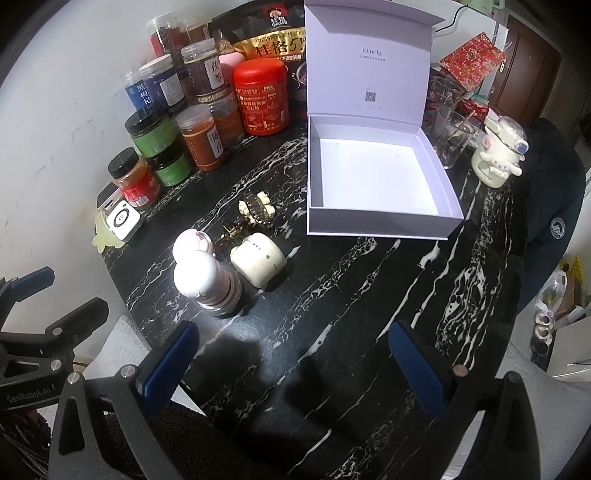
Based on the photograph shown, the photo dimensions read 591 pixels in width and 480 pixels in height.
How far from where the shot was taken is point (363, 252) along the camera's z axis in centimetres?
30.6

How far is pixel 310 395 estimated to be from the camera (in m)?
0.232

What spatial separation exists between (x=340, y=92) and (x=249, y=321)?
1.313 feet

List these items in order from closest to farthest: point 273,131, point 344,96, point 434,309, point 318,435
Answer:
point 318,435, point 434,309, point 344,96, point 273,131

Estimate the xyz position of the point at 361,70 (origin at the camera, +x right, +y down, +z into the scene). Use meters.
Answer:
(0.118, -0.322, 0.285)

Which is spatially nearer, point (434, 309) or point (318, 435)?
point (318, 435)

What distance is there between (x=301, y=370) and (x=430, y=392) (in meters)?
0.208

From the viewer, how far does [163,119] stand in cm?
27.5

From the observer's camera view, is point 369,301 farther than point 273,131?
No

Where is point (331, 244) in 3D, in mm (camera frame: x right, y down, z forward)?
(51, -15, 314)

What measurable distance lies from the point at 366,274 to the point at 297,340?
0.124 meters

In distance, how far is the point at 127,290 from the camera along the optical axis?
298 mm

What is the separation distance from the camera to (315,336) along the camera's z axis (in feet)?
0.860

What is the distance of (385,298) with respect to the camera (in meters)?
0.277

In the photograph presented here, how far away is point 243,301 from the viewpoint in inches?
11.25

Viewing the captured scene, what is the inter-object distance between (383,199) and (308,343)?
247 millimetres

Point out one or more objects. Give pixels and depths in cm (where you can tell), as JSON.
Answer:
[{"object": "pink round compact", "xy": [191, 242], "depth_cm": 28.8}, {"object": "character mug", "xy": [499, 156]}, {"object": "black marble table", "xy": [351, 295], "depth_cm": 28.2}, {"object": "white-domed pink jar", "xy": [209, 280], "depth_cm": 20.9}, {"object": "dark jacket", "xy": [553, 206]}, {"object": "open lilac box", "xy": [380, 185], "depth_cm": 35.4}]

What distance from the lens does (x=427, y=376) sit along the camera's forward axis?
0.066 metres
